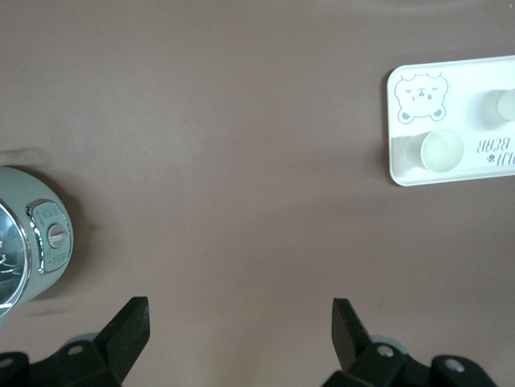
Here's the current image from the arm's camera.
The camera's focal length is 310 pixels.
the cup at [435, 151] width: 7 cm
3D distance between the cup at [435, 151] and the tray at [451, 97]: 13 cm
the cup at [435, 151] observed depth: 54 cm
